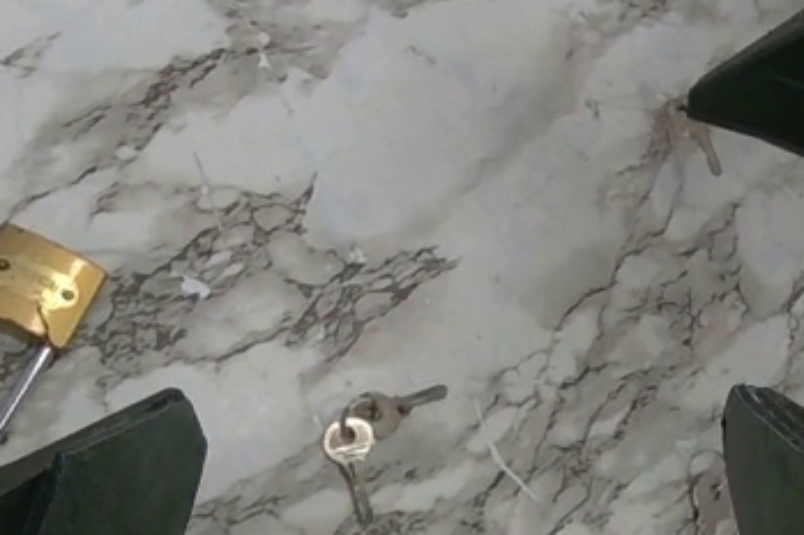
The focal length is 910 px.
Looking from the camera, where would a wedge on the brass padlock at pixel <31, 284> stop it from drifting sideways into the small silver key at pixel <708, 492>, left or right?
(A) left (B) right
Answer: B
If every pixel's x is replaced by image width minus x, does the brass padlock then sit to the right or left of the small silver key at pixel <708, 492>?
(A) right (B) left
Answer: A
